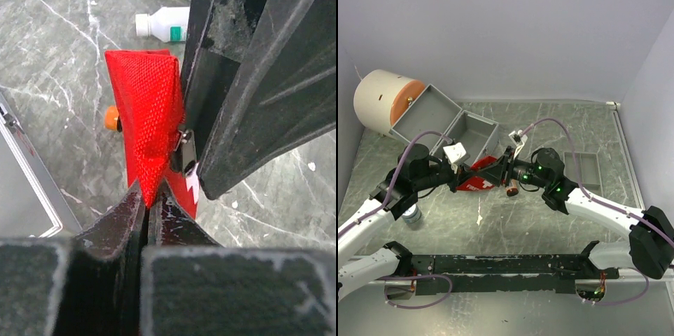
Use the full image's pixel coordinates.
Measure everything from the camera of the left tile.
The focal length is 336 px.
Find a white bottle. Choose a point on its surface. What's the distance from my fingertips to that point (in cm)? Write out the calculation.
Where the fingertips would meet: at (170, 185), depth: about 14.9 cm
White bottle: at (164, 21), depth: about 43.9 cm
Forward = object depth - fingertip depth = 43.9 - 14.9 = 29.0 cm
Right of the fingertips: about -0.5 cm
Down from the fingertips: about -17.8 cm
Total distance = sqrt(forward^2 + right^2 + down^2) = sqrt(29.0^2 + (-0.5)^2 + (-17.8)^2) = 34.0 cm
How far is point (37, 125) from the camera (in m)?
0.422
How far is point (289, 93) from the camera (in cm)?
11.0
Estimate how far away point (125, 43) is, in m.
0.473
